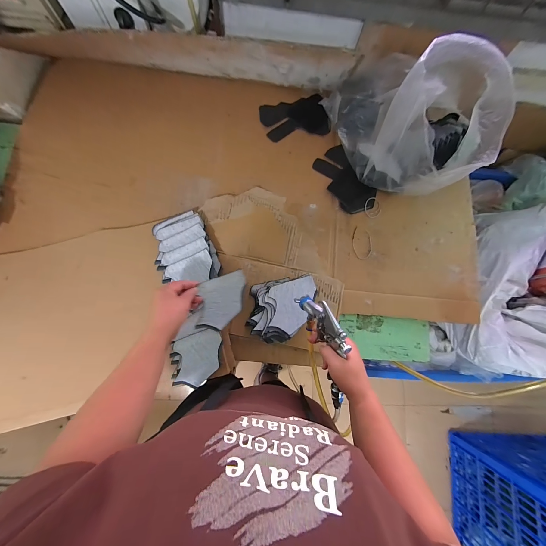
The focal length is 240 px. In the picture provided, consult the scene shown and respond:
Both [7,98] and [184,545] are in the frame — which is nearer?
[184,545]

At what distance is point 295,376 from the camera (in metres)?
1.11

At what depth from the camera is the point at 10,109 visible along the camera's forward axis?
0.59 metres

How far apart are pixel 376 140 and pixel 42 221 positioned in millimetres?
811

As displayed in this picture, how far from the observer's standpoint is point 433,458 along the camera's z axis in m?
1.25

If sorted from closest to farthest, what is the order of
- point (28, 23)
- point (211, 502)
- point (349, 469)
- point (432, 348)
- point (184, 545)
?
point (184, 545)
point (211, 502)
point (349, 469)
point (28, 23)
point (432, 348)

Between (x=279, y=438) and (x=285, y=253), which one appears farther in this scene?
(x=285, y=253)

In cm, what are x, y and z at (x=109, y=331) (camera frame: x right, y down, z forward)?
(-41.6, 14.8, 60.4)

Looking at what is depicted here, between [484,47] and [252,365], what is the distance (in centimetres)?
132.4

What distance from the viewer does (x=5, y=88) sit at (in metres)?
0.56

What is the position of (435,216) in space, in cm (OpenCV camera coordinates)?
(42.2, -14.8, 62.0)

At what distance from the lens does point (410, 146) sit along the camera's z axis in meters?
0.55

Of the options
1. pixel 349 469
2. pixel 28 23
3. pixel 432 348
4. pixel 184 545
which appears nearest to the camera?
pixel 184 545

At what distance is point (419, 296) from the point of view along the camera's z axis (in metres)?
0.58

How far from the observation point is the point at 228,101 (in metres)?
0.66

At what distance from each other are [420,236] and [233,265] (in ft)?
1.57

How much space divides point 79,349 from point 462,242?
98.3cm

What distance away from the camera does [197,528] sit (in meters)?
0.17

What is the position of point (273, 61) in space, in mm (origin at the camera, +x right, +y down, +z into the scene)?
(0, -497, 560)

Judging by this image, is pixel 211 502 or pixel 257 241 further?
pixel 257 241

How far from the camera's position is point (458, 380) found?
848mm

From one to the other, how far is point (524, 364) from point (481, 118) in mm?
631

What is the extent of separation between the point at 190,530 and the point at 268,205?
1.824 feet
